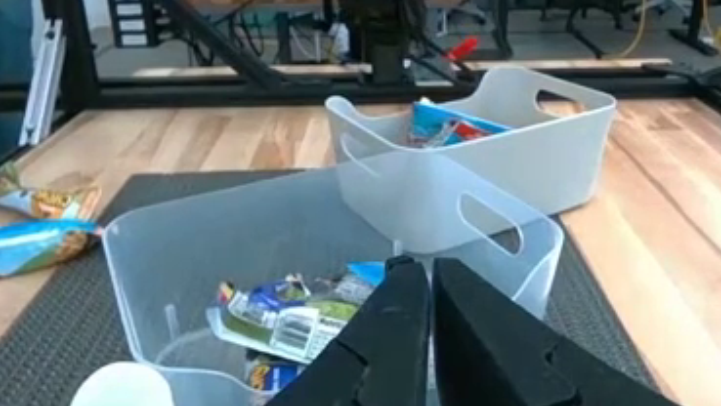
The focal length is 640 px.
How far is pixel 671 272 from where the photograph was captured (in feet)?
1.357

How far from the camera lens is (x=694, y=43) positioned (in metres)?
3.354

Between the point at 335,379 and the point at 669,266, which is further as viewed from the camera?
the point at 669,266

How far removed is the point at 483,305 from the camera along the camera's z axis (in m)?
0.085

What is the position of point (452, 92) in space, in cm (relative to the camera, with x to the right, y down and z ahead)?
(10.8, -13.0, 74.8)

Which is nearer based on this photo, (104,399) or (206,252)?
(104,399)

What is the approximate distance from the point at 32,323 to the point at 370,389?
0.382 m

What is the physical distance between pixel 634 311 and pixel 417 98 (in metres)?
0.425

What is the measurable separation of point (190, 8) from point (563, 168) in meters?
0.511

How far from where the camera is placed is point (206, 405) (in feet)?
0.766

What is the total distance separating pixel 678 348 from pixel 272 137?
1.442ft

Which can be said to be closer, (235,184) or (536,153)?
(536,153)

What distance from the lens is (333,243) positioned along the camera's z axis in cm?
38.8

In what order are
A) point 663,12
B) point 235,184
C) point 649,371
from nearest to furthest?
point 649,371
point 235,184
point 663,12

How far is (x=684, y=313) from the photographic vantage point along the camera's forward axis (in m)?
0.374

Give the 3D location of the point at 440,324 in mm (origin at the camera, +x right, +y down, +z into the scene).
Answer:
(11, 17, 91)

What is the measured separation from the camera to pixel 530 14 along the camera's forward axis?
3.669 meters

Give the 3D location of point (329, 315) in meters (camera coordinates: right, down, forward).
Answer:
(-0.015, 0.053, 0.308)

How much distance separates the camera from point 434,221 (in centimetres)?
40.0

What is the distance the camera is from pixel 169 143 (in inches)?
26.14

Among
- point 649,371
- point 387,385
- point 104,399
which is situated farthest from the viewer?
point 649,371

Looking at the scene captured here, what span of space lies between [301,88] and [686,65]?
49.0cm

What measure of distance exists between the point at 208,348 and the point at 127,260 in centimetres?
7.0
